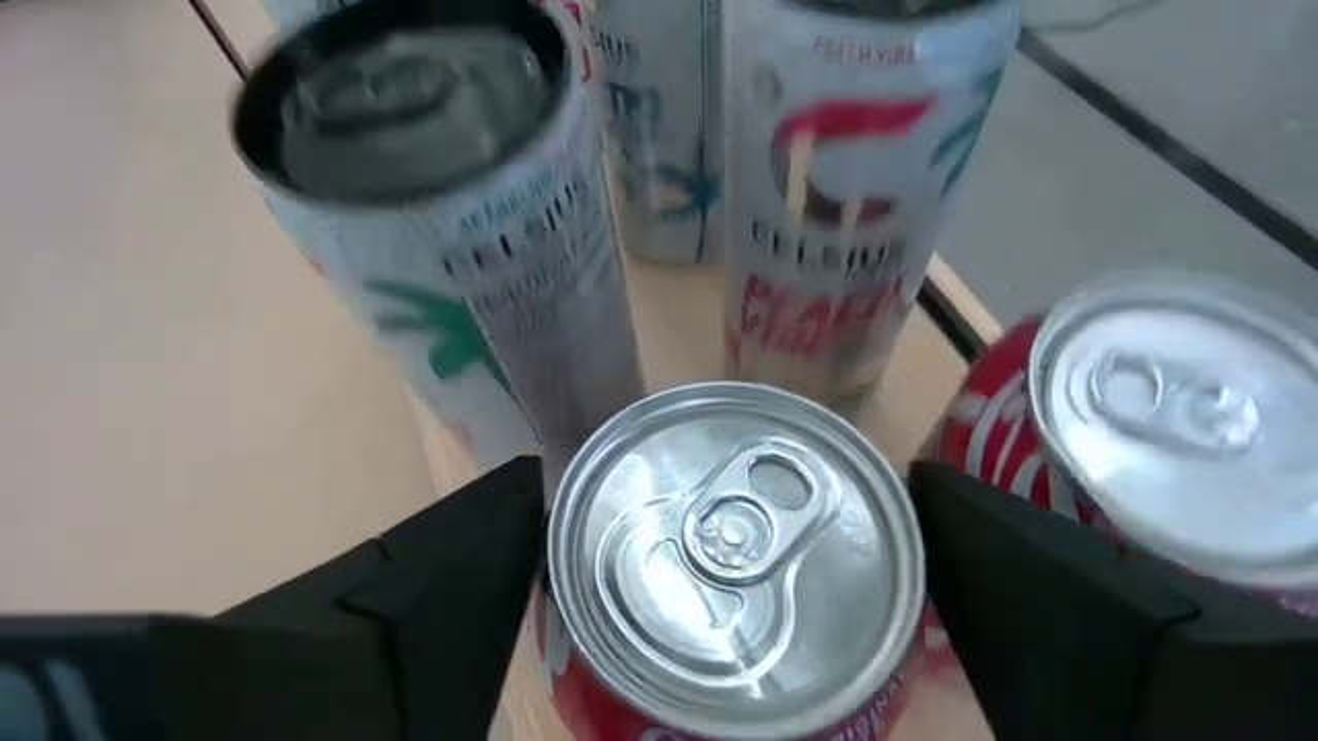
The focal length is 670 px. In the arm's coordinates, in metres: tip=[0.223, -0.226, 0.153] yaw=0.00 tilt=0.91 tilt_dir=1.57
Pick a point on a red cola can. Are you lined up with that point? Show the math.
Red cola can: pixel (734, 523)
Going straight down, the gripper lands at: (730, 486)
Error right in the image ≈ -0.001 m
Error up in the image ≈ -0.010 m
Image right, in the arm's axes = (cos(yaw), sin(yaw)) = (cos(0.00), sin(0.00)) = (1.000, 0.000)
Image up, in the arm's axes = (-sin(yaw), cos(yaw)) = (0.000, 1.000)
Move = error right * image right + error up * image up = -0.001 * (1.000, 0.000) + (-0.010) * (0.000, 1.000) = (-0.001, -0.010) m
New position = tip + move = (0.223, -0.226) + (-0.001, -0.010) = (0.222, -0.236) m
Distance to move = sqrt((-0.001)^2 + (-0.010)^2) = 0.010 m
Lined up (within 0.02 m)? 0.010 < 0.02, so yes
